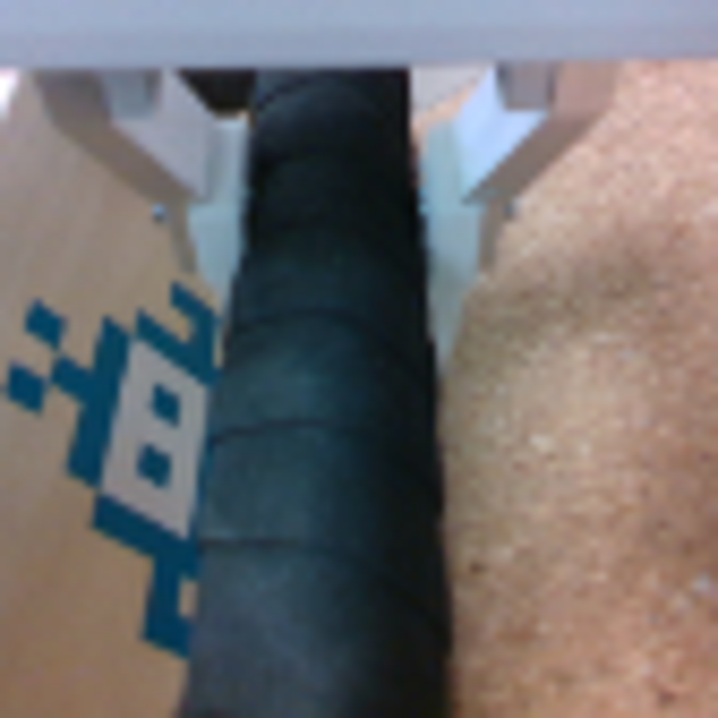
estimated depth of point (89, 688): 0.206 metres
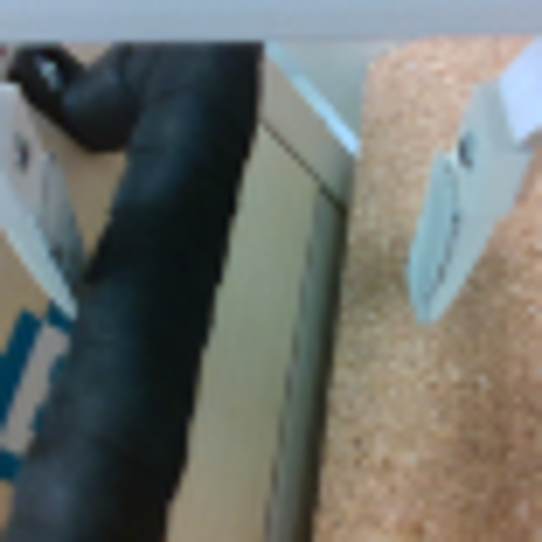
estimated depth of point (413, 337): 0.302 metres
